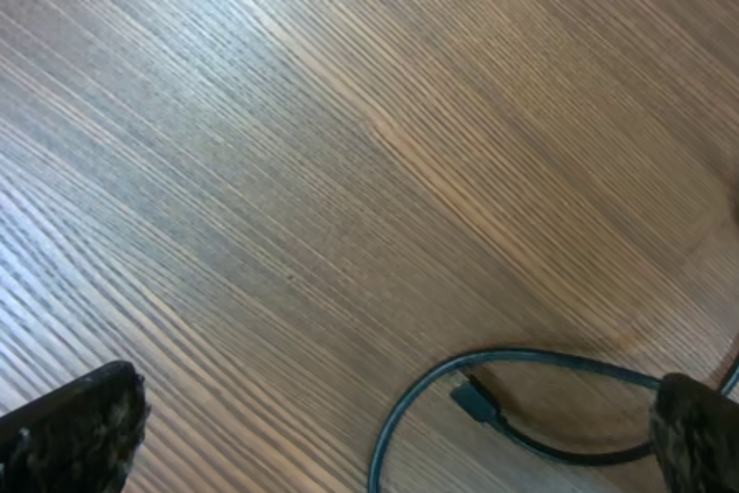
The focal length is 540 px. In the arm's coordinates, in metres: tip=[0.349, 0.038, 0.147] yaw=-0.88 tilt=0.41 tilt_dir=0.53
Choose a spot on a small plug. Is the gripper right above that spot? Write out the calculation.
Small plug: at (472, 394)
Where the gripper would land: (378, 258)
Offset right in the picture ≈ 0.046 m
Offset up in the picture ≈ -0.065 m
Picture right, in the arm's axes = (cos(yaw), sin(yaw)) = (cos(-0.88), sin(-0.88)) = (0.637, -0.771)
Picture up, in the arm's axes = (-sin(yaw), cos(yaw)) = (0.771, 0.637)
Move = offset right * picture right + offset up * picture up = 0.046 * (0.637, -0.771) + (-0.065) * (0.771, 0.637) = (-0.021, -0.077) m
Target = tip + move = (0.349, 0.038) + (-0.021, -0.077) = (0.328, -0.039) m
Length of the move = sqrt((-0.021)^2 + (-0.077)^2) = 0.080 m
Lined up (within 0.02 m)? 0.080 >= 0.02, so no
